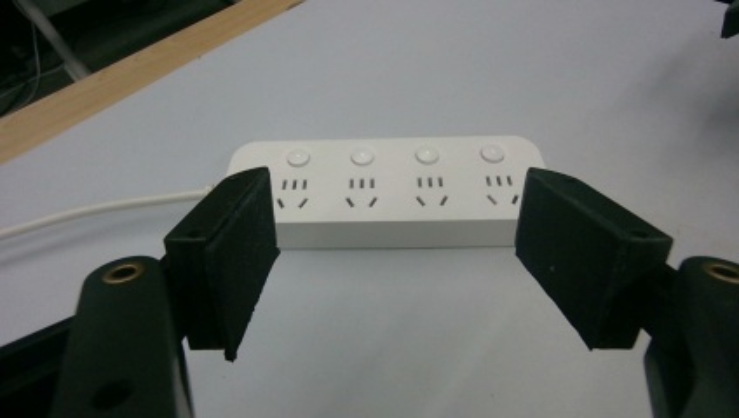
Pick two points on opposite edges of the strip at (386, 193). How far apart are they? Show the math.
Real span ≈ 7.4 cm
Opposite edges: (385, 139), (387, 247)
Apparent span = sqrt((387 - 385)^2 + (247 - 139)^2) = 108 px
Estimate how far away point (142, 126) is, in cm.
32.8
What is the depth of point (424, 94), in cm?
33.3
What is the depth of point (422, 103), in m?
0.326
